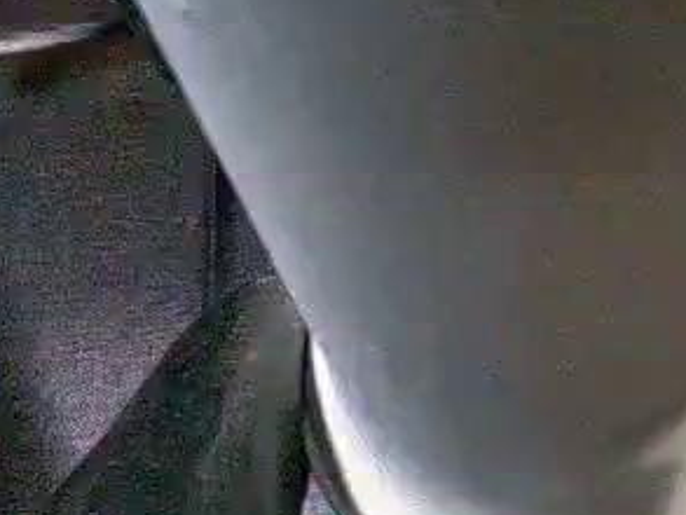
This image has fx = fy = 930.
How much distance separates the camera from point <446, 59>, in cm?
4.5

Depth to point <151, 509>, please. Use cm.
6.9

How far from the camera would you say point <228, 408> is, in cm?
7.9

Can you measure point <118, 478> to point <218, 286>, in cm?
11.6

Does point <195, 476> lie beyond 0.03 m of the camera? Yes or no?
Yes

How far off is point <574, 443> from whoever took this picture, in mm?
71

